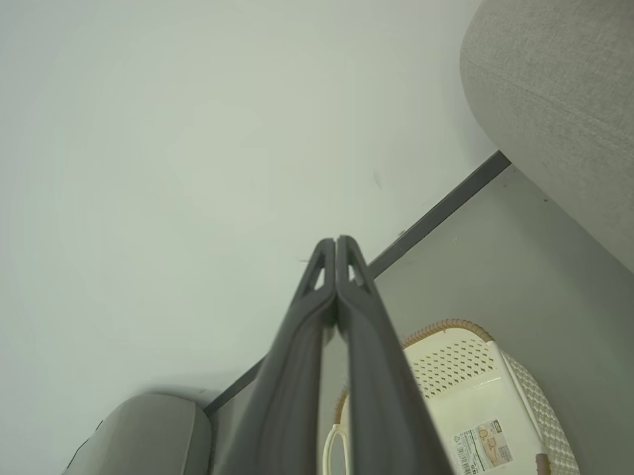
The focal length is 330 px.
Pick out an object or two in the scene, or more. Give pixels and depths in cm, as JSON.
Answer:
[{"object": "sticker", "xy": [481, 445], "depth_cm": 44.1}]

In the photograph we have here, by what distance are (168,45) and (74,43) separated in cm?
11.8

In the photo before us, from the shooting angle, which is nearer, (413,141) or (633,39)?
(633,39)

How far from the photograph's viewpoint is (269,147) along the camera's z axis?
0.575m

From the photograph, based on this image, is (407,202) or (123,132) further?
(407,202)

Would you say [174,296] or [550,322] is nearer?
[550,322]

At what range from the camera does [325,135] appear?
0.576 metres

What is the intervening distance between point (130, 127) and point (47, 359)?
732mm

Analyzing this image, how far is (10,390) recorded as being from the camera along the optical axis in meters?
0.899

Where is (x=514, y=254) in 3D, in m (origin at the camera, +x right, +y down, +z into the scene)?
(0.342, 0.030, 0.562)

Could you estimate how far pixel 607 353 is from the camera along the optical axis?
0.395 meters

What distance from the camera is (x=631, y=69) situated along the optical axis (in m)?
0.174

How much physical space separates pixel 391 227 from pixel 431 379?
1.110 ft

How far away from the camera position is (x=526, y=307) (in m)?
0.504

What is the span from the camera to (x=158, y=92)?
50.1 cm

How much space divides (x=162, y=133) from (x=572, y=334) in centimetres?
68.1

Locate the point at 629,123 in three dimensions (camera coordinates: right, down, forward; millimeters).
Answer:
(167, -61, 173)

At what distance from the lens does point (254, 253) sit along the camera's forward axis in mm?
712
